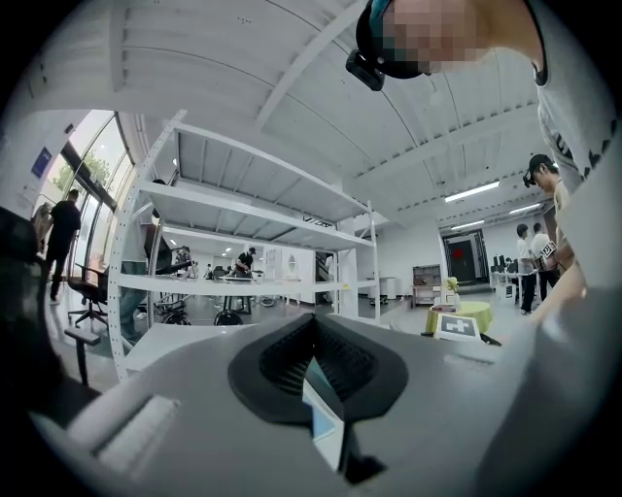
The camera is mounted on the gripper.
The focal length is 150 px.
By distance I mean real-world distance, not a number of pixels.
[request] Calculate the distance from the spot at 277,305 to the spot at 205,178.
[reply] approx. 3.34 m
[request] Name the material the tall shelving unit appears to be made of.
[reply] Painted metal
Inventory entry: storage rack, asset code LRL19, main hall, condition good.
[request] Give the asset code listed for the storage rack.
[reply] LRL19
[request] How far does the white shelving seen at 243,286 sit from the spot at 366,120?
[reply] approx. 2.11 m
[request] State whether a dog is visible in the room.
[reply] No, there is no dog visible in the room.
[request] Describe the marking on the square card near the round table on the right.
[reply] A white cross on a dark background
